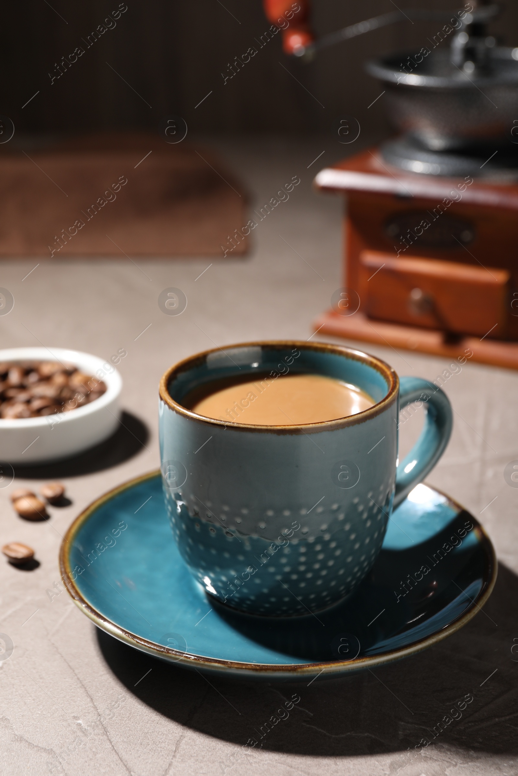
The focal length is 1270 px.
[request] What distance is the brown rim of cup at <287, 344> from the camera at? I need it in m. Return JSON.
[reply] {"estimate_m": 0.455}
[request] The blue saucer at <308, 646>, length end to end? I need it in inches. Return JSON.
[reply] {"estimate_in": 5.7}
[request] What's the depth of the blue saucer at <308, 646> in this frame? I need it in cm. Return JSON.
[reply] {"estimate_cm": 41.5}
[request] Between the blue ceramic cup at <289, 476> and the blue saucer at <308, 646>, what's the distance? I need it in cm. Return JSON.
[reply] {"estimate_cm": 5.8}
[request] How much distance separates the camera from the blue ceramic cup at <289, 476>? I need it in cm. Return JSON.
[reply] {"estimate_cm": 40.3}
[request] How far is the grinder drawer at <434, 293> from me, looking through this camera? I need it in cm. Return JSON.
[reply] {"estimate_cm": 73.6}
